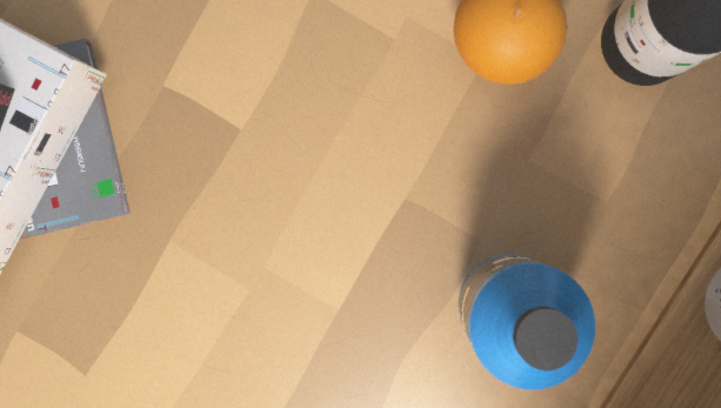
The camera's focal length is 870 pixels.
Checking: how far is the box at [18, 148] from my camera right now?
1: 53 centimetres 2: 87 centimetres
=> 1
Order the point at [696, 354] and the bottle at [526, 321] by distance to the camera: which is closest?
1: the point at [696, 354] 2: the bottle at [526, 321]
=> 2
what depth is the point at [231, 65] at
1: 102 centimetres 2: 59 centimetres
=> 2
